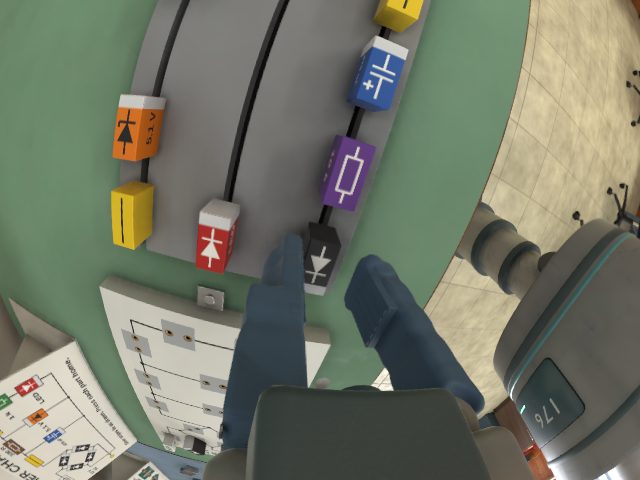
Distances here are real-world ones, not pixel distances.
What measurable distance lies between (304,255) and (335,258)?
0.058ft

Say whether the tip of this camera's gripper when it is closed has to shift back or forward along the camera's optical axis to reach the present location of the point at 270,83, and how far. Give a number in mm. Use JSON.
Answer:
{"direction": "back", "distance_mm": 27}

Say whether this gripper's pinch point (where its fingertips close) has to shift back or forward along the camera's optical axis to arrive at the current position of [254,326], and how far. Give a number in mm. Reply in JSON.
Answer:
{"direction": "back", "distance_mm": 78}

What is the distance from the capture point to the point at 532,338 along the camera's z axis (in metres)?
0.224

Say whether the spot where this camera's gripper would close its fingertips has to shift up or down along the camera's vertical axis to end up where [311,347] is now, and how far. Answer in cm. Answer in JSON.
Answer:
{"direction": "down", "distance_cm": 8.2}

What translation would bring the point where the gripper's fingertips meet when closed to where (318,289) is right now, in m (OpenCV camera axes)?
(0.013, 0.018, 0.003)

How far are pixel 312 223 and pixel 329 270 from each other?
0.032 metres

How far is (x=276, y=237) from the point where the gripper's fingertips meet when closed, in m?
0.025

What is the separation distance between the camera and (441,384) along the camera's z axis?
2.83 inches

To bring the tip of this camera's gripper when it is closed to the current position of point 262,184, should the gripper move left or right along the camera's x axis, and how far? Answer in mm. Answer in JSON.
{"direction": "left", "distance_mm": 21}

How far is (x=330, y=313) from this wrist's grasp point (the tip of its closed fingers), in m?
0.092

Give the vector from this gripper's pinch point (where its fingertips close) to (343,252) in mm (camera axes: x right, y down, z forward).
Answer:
(29, -4, 23)

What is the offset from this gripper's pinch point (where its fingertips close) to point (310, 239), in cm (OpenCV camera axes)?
(0.8, -1.3, -1.2)

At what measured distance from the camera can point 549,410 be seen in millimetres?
164

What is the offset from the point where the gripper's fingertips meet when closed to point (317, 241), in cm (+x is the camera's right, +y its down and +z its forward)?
(1.2, -1.1, -1.1)

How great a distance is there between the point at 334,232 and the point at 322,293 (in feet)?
0.125

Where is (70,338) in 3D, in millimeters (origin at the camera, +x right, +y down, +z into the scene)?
(-357, 141, 221)

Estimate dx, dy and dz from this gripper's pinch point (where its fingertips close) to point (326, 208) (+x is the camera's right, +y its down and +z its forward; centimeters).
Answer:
(1.8, -3.4, 2.5)

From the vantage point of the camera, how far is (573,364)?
0.508 ft

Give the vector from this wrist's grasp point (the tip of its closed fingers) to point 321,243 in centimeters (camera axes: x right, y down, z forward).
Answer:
(1.4, -1.0, -1.0)
